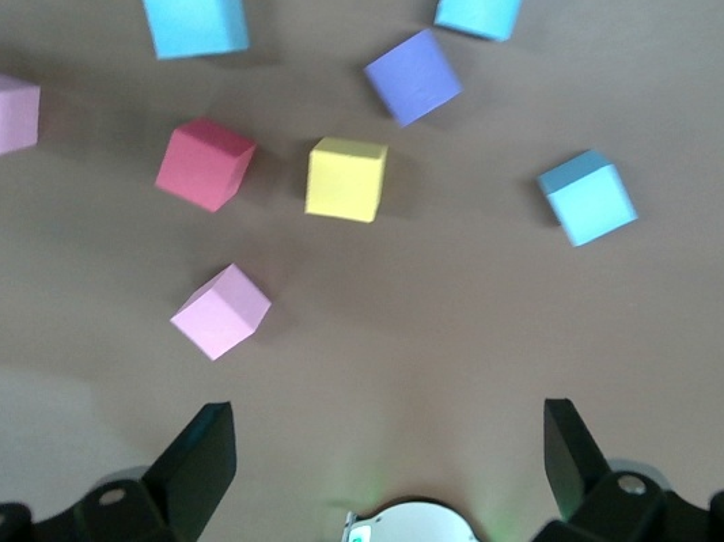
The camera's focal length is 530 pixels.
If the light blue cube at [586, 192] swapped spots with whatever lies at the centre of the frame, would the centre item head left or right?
Right
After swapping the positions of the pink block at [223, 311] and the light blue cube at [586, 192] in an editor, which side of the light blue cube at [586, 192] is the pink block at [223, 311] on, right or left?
Right
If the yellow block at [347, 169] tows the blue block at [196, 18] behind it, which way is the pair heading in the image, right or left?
Right
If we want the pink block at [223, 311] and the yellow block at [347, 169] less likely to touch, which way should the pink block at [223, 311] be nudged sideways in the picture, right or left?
Left
